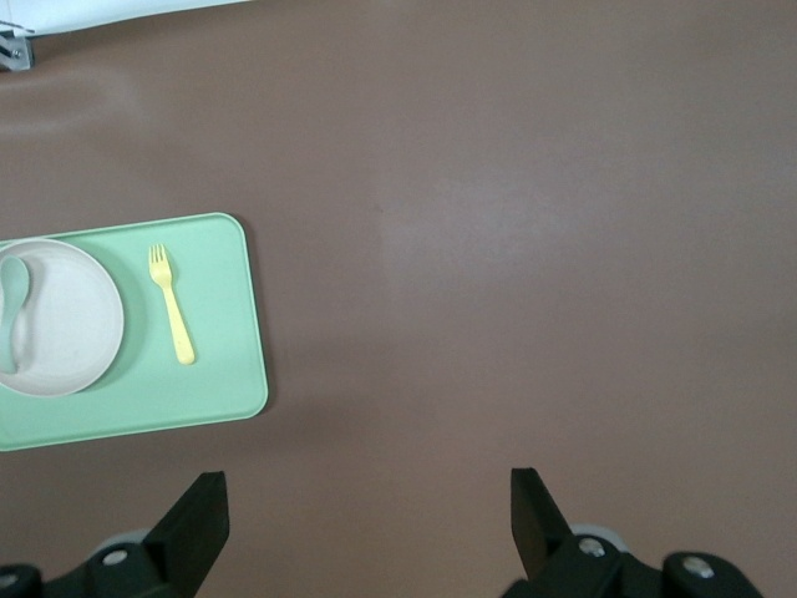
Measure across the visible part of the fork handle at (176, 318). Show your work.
Actual size ≈ 10.0 cm
Edges: (169, 288), (187, 363)
Size in pixels = √((187 - 169)² + (363 - 288)²) = 77 px
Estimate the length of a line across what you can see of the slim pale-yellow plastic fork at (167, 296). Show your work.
Actual size ≈ 15.9 cm
Edges: (153, 245), (186, 364)
Size in pixels = √((186 - 153)² + (364 - 245)²) = 123 px
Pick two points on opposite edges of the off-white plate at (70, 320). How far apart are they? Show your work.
Actual size ≈ 19.7 cm
Edges: (61, 242), (61, 395)
Size in pixels = 395 - 242 = 153 px
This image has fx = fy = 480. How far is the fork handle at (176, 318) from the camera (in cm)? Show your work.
Distance = focal length · actual size / size in pixels = 480 · 10.0 / 77 = 62.3 cm
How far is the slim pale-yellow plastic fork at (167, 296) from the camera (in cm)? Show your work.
Distance = focal length · actual size / size in pixels = 480 · 15.9 / 123 = 62.0 cm
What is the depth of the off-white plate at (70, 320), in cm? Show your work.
Distance = focal length · actual size / size in pixels = 480 · 19.7 / 153 = 61.8 cm
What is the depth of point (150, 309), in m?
0.62
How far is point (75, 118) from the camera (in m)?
0.61
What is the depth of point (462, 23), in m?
0.61
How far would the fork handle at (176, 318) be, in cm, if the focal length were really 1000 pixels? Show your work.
Distance = focal length · actual size / size in pixels = 1000 · 10.0 / 77 = 129.9 cm
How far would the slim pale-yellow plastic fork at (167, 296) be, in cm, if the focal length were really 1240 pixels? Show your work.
Distance = focal length · actual size / size in pixels = 1240 · 15.9 / 123 = 160.3 cm
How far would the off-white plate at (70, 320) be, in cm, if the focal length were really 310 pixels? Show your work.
Distance = focal length · actual size / size in pixels = 310 · 19.7 / 153 = 39.9 cm
